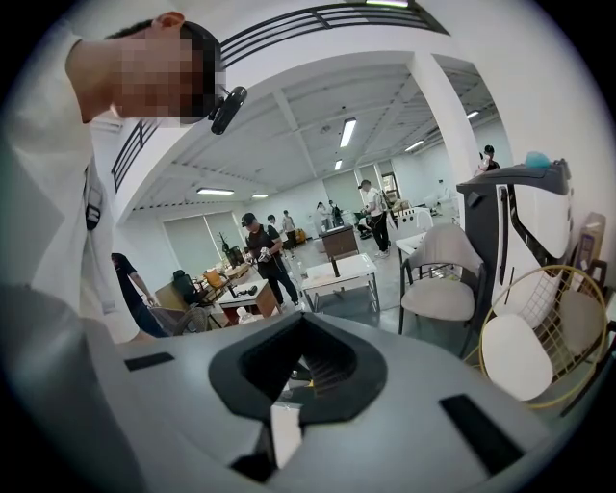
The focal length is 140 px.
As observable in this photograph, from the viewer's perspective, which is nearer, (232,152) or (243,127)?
(243,127)

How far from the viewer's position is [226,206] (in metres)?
4.506

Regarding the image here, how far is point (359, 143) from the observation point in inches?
148.45

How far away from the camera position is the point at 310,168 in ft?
15.308

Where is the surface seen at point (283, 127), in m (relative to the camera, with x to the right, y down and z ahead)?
(-0.409, -1.977, 2.122)

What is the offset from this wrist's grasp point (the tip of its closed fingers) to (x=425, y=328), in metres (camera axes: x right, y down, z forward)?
(0.991, 0.672, 0.783)

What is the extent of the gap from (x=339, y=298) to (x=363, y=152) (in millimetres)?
4718

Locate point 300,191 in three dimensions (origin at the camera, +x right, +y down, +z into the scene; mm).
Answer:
(-216, -1742, 4861)

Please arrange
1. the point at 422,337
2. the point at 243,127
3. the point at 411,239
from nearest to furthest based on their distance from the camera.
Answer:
the point at 422,337
the point at 411,239
the point at 243,127

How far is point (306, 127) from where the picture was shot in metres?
2.002

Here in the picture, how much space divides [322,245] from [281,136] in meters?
3.049

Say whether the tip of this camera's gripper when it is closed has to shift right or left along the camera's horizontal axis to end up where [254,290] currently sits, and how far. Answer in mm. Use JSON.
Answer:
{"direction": "left", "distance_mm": 600}

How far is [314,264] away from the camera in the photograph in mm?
3788

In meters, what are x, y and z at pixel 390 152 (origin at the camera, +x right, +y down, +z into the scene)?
(3.015, -3.215, 4.342)

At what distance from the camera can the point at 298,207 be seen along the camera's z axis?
16.372 ft

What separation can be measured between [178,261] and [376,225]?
16.808 ft

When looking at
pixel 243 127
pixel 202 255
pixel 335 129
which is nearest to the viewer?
pixel 243 127

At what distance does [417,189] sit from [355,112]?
4.315 meters

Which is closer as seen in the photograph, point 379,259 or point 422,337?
point 422,337

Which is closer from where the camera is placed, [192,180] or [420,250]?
[420,250]

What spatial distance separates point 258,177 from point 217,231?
224.5 centimetres

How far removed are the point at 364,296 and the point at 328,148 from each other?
3842 millimetres

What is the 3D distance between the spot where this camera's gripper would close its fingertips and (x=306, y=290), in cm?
129.0

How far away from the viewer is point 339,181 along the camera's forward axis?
189.09 inches

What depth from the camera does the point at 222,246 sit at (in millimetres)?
4530

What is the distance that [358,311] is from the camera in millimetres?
1415

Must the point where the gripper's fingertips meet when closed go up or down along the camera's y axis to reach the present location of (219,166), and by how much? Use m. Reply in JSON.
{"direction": "up", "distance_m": 1.606}
